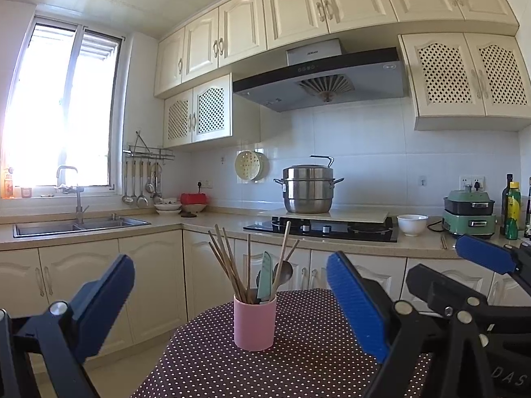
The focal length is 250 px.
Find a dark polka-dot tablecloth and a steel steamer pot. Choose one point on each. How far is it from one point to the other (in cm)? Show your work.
Dark polka-dot tablecloth: at (268, 394), depth ≈ 27.9 cm
Steel steamer pot: at (308, 189), depth ≈ 120.1 cm
Difference in the image plane ≈ 44.8 cm
Depth difference = 120.1 - 27.9 = 92.2 cm
Total distance = √(difference in the image plane² + depth difference²) = √(44.8² + 92.2²) = 102.5 cm
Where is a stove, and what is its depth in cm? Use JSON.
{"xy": [324, 229], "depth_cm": 104.4}
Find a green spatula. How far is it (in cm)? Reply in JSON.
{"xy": [265, 277], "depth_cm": 46.8}
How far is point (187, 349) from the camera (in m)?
0.405
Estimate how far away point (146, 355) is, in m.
1.164
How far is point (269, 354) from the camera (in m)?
0.387
